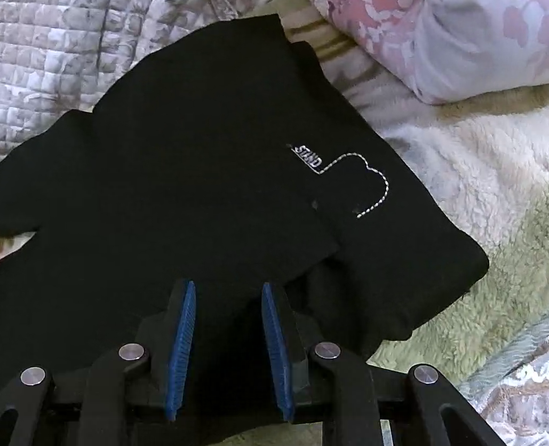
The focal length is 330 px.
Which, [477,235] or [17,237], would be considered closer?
[477,235]

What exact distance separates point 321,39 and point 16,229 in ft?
1.29

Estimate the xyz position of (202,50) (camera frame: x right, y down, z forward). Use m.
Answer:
(-0.066, -0.167, 0.280)

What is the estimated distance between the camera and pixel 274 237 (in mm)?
162

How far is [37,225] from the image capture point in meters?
0.26

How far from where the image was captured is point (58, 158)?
12.14 inches

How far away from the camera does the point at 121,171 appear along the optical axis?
0.25 meters

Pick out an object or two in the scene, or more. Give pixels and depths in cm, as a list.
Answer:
- black pants [175,201]: 20.7 cm

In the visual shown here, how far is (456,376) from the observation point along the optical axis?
0.397 feet

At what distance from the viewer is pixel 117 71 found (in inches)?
16.25

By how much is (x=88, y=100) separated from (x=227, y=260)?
0.42m

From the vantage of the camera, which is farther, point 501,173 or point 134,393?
point 501,173

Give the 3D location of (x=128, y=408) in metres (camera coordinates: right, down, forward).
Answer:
(-0.031, 0.043, 0.060)

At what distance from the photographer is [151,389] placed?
0.07 metres

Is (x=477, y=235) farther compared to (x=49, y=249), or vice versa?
(x=49, y=249)

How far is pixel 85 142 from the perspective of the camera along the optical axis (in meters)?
0.30

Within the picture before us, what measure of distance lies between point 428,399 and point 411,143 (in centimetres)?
16.1

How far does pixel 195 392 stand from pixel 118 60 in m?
0.46
